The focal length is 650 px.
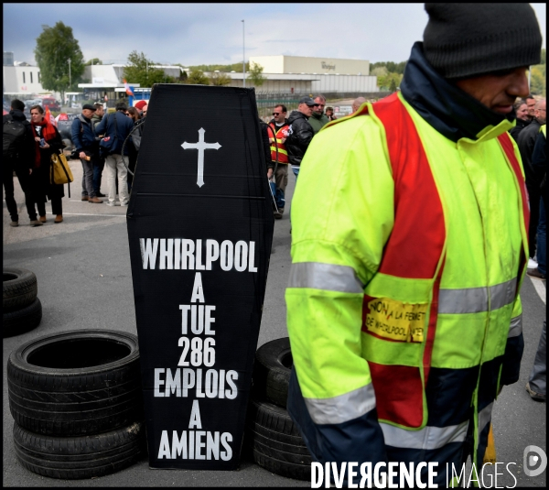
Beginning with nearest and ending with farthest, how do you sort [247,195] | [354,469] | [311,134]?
1. [354,469]
2. [247,195]
3. [311,134]

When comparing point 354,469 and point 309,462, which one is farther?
point 309,462

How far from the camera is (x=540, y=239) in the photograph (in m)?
8.48

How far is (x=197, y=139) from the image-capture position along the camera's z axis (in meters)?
3.09

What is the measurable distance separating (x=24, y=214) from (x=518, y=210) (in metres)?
11.7

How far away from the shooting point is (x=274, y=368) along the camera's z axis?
341 centimetres

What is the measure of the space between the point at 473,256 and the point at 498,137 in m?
0.54

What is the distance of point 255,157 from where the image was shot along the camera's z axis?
3.12 m

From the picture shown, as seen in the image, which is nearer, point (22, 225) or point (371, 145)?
point (371, 145)

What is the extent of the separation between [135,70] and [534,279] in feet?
221

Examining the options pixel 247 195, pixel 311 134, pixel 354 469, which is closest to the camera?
pixel 354 469

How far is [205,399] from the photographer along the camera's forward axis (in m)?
3.36

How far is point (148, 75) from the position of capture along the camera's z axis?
63219mm

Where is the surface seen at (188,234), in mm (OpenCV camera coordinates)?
(-417, -54, 3178)

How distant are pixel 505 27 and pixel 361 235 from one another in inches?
25.1

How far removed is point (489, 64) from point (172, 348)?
2.20m

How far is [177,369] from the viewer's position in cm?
333

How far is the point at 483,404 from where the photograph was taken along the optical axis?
1923 mm

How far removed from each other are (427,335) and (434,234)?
27 cm

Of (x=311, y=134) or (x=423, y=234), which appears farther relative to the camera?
(x=311, y=134)

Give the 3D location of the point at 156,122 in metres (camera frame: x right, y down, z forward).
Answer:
(-0.55, -0.57, 3.05)

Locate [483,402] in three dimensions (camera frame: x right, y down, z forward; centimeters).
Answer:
(62, 46, 192)

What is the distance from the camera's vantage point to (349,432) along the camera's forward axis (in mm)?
1539
